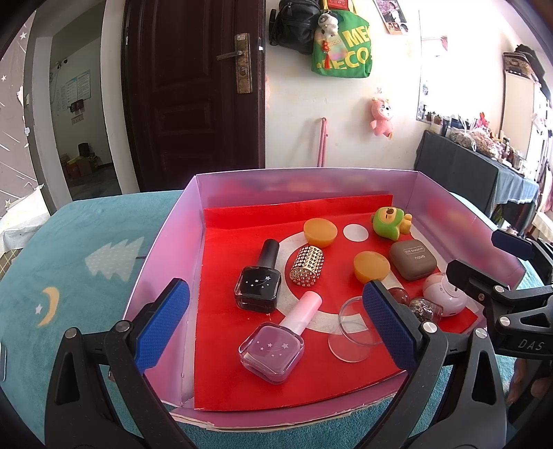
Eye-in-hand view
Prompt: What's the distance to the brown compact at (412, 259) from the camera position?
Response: 18.1 cm

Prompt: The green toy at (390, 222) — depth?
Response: 21.5 cm

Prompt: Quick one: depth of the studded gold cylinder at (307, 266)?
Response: 17.5 cm

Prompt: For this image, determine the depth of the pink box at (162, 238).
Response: 13.9 cm

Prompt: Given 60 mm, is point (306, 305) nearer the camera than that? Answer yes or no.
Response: no

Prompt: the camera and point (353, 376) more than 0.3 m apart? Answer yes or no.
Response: no

